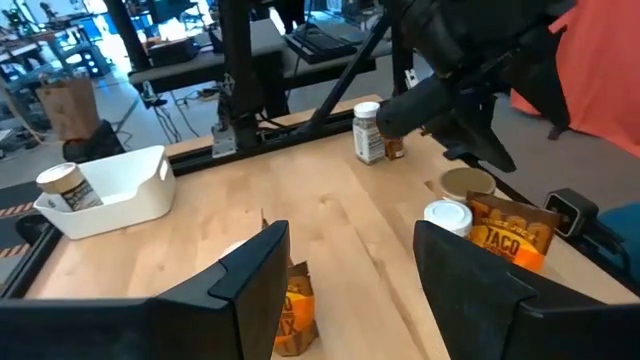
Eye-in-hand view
Relative to the gripper in the camera image, which side does the packet printed TACO at (514, 226) leave unoccupied, right or left?
left
Suppose a camera move to centre the round white lid at (447, 213) is too large. Which side of centre will the round white lid at (447, 213) end up on, right or left?
left
